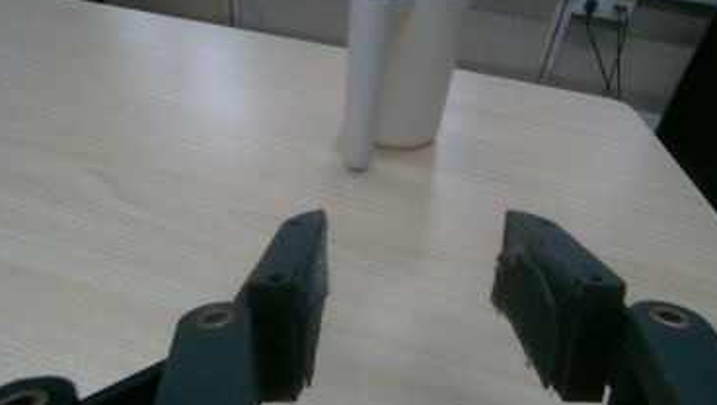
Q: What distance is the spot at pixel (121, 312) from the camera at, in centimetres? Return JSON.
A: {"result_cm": 15.9}
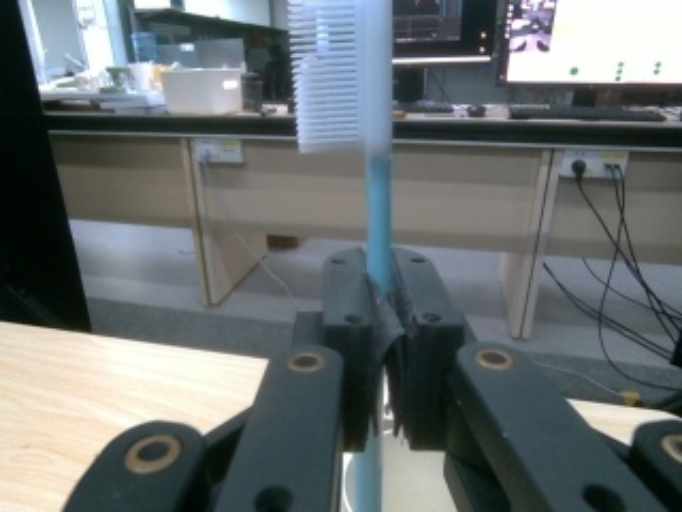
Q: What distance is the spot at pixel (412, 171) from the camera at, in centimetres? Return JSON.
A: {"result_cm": 147.7}
